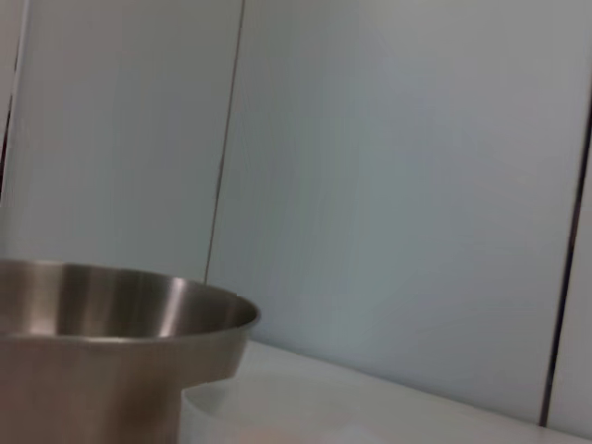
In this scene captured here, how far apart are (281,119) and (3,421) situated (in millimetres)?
483

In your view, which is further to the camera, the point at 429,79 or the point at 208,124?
the point at 208,124

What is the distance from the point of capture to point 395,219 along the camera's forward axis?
1.948 ft

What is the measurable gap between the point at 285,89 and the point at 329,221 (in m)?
0.17

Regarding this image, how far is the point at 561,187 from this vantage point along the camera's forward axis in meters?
0.52

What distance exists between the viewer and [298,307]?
0.65 m

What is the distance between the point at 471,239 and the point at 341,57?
0.24 m

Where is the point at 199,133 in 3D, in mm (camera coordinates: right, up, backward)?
(-132, 115, -717)

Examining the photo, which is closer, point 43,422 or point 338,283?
point 43,422

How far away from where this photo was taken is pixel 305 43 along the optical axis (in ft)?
2.12

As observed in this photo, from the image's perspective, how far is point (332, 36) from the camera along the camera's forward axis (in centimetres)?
63.0

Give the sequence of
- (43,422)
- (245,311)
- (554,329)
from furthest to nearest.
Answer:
(554,329) → (245,311) → (43,422)

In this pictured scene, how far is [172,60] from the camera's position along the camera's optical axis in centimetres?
73.4

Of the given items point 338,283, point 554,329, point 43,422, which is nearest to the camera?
point 43,422

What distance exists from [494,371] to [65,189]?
0.63 metres

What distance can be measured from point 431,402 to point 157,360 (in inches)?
14.15

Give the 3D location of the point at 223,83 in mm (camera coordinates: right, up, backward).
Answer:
(-99, 174, -701)

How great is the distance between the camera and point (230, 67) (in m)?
0.70

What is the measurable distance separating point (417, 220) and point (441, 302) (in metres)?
0.09

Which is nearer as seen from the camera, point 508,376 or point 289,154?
point 508,376

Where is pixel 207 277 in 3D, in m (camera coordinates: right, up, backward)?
(-0.121, -0.070, -0.714)

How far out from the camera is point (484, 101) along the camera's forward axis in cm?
55.1

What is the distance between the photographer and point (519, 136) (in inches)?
21.08
